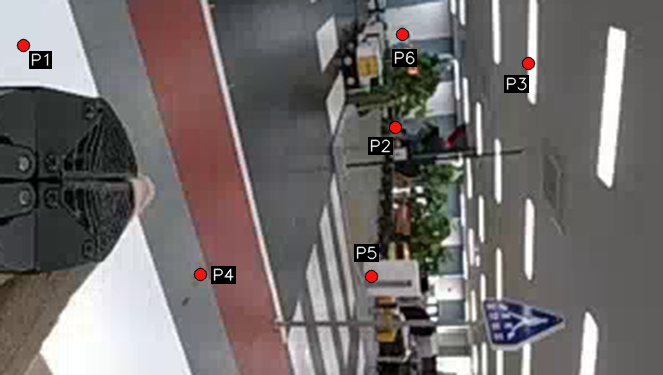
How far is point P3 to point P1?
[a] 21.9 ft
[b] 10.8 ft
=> [a] 21.9 ft
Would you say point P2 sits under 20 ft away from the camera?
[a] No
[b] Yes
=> [a] No
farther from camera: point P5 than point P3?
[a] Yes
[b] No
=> [a] Yes
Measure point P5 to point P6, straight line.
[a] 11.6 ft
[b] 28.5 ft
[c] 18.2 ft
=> [b] 28.5 ft
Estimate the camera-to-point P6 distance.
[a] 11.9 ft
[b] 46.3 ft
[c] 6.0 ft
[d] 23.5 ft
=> [b] 46.3 ft
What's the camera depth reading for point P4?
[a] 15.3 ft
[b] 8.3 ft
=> [b] 8.3 ft
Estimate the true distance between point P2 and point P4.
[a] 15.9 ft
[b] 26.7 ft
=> [b] 26.7 ft
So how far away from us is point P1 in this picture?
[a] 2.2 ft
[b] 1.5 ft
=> [b] 1.5 ft
